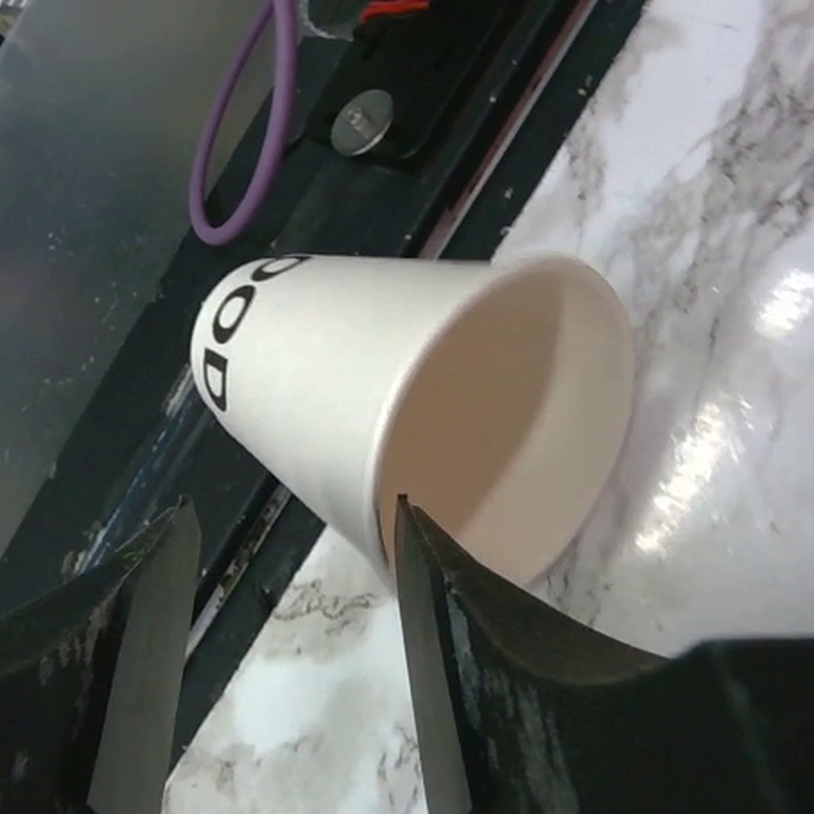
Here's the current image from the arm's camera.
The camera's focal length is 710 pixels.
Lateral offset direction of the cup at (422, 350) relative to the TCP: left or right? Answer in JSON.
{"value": "right"}
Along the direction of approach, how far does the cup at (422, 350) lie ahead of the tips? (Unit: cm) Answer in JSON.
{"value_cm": 2.0}
